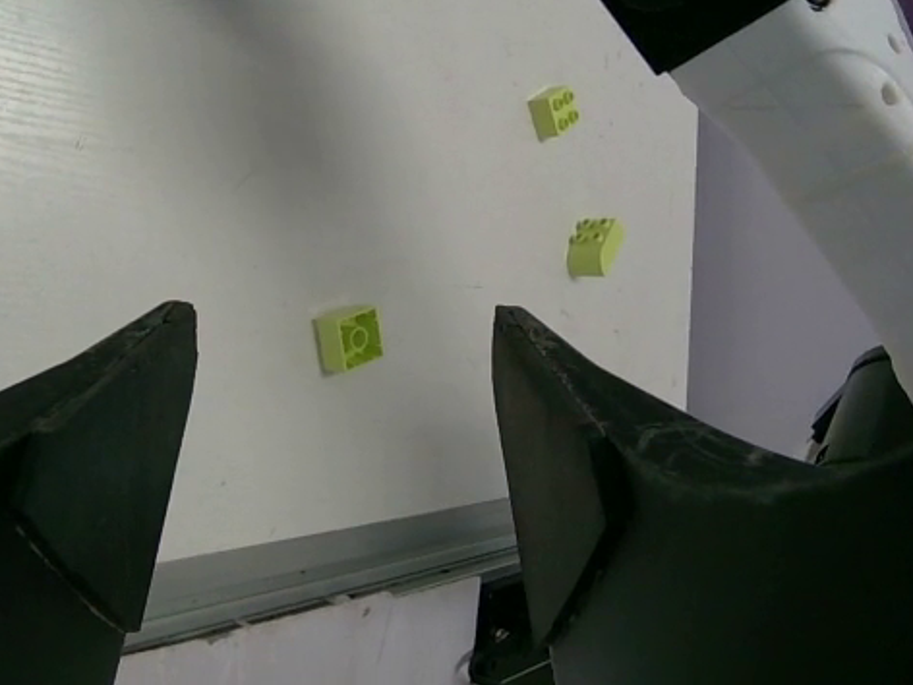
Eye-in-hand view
[request] Compare the table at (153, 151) with the loose lime brick: which one is closer to the camera?
[reply] table
[request] the loose lime brick broader than 9 cm
Answer yes or no.
[reply] No
[request] Tell me how far it is between the loose lime brick at (349, 337) and the table. (in cm) Round it.
[reply] 15
